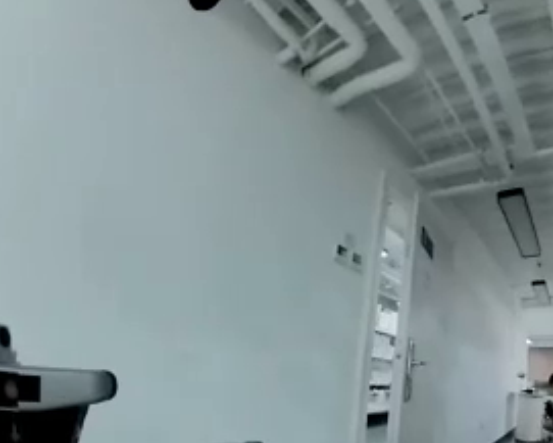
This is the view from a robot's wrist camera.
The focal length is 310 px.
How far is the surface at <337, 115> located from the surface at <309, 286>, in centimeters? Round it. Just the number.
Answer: 90
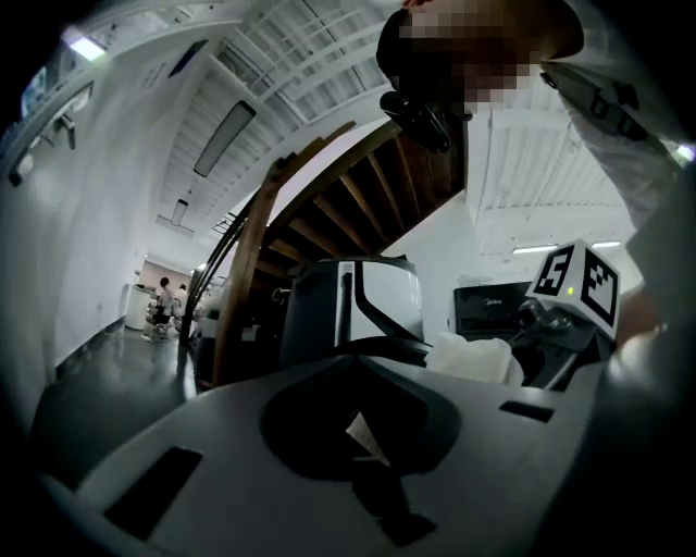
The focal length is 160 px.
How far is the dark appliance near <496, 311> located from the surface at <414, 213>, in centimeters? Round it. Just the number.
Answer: 177
